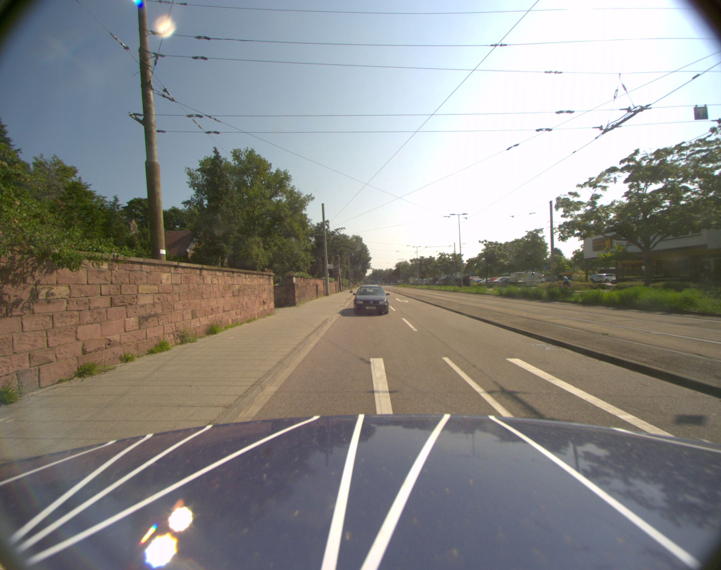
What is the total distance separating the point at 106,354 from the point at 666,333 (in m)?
13.0

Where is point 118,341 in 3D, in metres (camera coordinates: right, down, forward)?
(-4.39, 0.96, 4.57)

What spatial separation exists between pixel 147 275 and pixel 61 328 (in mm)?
1732

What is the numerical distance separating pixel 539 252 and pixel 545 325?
4099 centimetres

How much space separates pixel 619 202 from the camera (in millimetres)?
22381

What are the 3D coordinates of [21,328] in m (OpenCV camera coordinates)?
(-4.43, 0.53, 3.30)

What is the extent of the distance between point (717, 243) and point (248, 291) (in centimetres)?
3525

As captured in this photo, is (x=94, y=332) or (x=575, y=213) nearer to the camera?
(x=94, y=332)

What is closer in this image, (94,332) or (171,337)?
(94,332)

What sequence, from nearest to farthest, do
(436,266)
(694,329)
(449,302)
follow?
1. (694,329)
2. (449,302)
3. (436,266)

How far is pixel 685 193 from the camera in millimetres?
18798

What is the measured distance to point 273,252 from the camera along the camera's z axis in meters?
33.3

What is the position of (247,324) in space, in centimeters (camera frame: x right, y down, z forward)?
(-425, 136, 945)

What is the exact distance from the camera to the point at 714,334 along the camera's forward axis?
668 centimetres

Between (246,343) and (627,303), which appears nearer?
(246,343)

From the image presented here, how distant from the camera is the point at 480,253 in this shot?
51076mm

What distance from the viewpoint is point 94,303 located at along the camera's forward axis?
4.20 m

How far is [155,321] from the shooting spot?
541 centimetres

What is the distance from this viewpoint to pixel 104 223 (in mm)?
29007

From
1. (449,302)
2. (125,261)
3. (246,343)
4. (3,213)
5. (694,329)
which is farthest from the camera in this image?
(449,302)

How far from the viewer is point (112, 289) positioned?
451 cm

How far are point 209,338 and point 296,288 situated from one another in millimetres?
9914

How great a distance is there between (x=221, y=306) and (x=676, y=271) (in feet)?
132
